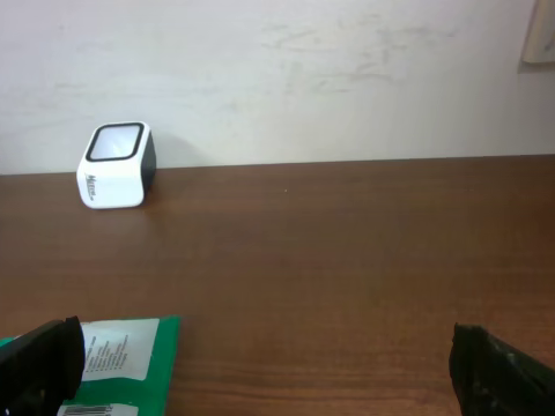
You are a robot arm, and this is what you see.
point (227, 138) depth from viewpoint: 24 in.
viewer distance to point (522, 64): 21 in.
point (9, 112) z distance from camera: 24 in.
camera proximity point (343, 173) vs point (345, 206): Point (345, 206).
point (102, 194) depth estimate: 20 in.
